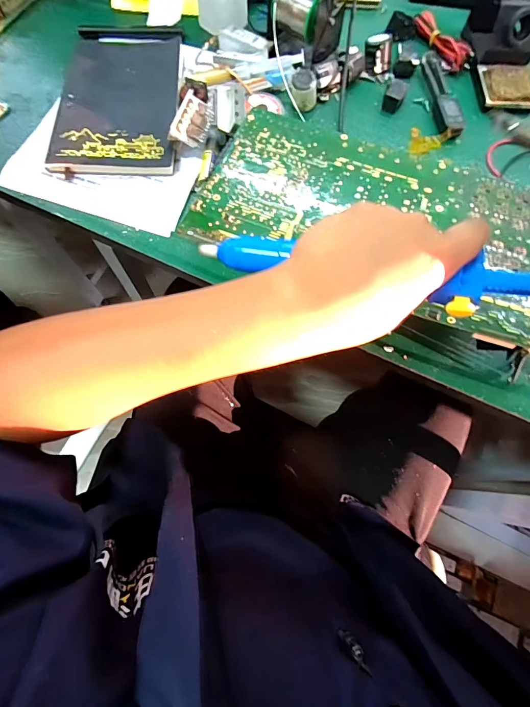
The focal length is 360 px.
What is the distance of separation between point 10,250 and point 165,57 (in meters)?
1.134

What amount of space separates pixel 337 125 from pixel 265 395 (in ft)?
2.659

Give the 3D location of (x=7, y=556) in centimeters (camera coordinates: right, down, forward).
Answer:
(-12.1, 9.5, 16.8)

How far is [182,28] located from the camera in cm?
50.3

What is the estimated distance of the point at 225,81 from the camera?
44.9cm

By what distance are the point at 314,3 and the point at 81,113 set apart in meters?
0.310

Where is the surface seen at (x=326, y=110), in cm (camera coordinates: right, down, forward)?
(8.0, -31.7, 46.4)

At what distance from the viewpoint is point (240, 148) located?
0.391 meters

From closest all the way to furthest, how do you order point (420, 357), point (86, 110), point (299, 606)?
point (299, 606)
point (420, 357)
point (86, 110)

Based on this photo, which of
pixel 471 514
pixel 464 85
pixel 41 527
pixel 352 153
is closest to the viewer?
pixel 41 527

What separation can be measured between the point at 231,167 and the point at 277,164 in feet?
0.164

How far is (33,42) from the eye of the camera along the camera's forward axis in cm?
48.9

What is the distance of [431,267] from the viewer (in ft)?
0.635

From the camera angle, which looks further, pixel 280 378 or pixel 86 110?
pixel 280 378

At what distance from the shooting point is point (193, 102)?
0.418m

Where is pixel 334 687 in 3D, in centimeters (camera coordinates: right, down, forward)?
(3.3, 15.9, 16.9)

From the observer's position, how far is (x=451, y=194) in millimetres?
368

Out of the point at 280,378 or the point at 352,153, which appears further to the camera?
the point at 280,378

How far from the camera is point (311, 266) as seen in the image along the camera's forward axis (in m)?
0.205

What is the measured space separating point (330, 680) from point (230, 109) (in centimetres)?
52.3

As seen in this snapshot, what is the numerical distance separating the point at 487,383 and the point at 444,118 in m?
0.343

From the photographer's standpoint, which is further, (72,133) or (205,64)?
(205,64)

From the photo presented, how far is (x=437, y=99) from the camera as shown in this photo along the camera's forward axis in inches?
18.02
